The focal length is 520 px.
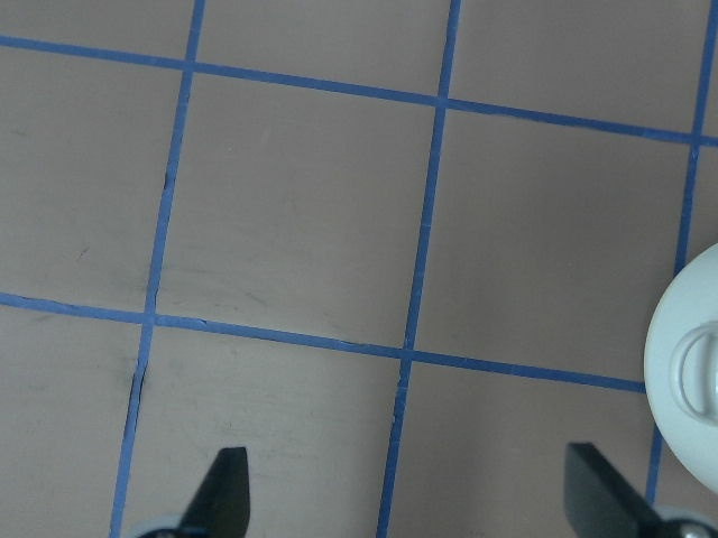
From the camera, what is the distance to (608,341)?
482 mm

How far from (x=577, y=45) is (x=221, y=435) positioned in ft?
1.625

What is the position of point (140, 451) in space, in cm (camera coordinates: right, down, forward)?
(-20.4, 16.8, 47.4)

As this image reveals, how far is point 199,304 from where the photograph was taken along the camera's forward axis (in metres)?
0.480

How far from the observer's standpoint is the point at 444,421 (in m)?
0.478

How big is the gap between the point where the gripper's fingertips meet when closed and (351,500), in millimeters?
350

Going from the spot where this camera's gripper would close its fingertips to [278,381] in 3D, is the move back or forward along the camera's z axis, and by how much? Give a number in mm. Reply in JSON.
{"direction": "forward", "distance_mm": 317}

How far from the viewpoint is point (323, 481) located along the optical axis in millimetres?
474

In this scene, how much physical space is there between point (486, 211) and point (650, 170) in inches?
6.32

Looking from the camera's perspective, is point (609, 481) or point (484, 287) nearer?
point (609, 481)

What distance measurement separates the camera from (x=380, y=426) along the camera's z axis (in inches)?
18.77

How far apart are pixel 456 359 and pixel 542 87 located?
0.269 m

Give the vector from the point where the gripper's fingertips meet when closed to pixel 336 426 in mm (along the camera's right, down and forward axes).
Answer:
(-37, 87, 316)

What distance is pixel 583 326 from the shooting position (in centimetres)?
48.2

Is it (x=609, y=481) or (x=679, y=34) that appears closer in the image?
(x=609, y=481)

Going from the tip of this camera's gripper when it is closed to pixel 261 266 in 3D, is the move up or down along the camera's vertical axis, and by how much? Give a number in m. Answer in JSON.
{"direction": "up", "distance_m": 0.060}

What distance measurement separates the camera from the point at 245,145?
0.486 meters

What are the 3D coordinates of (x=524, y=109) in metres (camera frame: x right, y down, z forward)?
(0.152, -0.150, 0.490)

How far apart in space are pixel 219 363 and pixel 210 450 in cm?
7.9

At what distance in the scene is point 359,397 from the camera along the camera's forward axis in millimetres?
478

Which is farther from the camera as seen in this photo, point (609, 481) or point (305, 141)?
point (305, 141)

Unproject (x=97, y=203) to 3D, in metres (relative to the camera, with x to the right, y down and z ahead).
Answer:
(-0.248, -0.060, 0.483)

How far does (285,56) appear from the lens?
0.490 meters

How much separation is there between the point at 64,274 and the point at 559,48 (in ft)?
1.675

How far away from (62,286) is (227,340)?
0.161 metres
